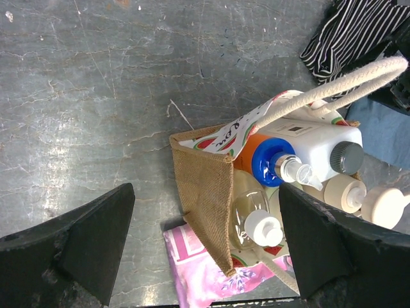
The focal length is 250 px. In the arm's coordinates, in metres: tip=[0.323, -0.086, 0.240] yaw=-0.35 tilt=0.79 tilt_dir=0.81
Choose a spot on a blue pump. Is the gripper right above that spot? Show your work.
Blue pump: at (272, 164)
Where the gripper would land: (148, 142)
Offset right in the picture ≈ 0.107 m
Offset up in the picture ≈ -0.012 m
Picture right, in the arm's axes = (cos(yaw), sin(yaw)) = (cos(-0.35), sin(-0.35)) = (0.939, -0.343)
Picture up, in the arm's axes = (-sin(yaw), cos(yaw)) = (0.343, 0.939)
Move = offset right * picture right + offset up * picture up = 0.107 * (0.939, -0.343) + (-0.012) * (0.343, 0.939) = (0.096, -0.048) m
Target = tip + move = (0.323, -0.086) + (0.096, -0.048) = (0.419, -0.134) m
Length of the move = sqrt(0.096^2 + (-0.048)^2) = 0.107 m
Lined up (within 0.02 m)? 0.107 >= 0.02, so no
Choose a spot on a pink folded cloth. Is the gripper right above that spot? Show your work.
Pink folded cloth: at (198, 269)
Where the gripper would land: (148, 142)
Offset right in the picture ≈ 0.059 m
Offset up in the picture ≈ -0.189 m
Picture right, in the arm's axes = (cos(yaw), sin(yaw)) = (cos(-0.35), sin(-0.35)) = (0.939, -0.343)
Picture up, in the arm's axes = (-sin(yaw), cos(yaw)) = (0.343, 0.939)
Move = offset right * picture right + offset up * picture up = 0.059 * (0.939, -0.343) + (-0.189) * (0.343, 0.939) = (-0.009, -0.198) m
Target = tip + move = (0.323, -0.086) + (-0.009, -0.198) = (0.314, -0.284) m
Length of the move = sqrt((-0.009)^2 + (-0.198)^2) = 0.198 m
Lined up (within 0.02 m)? 0.198 >= 0.02, so no
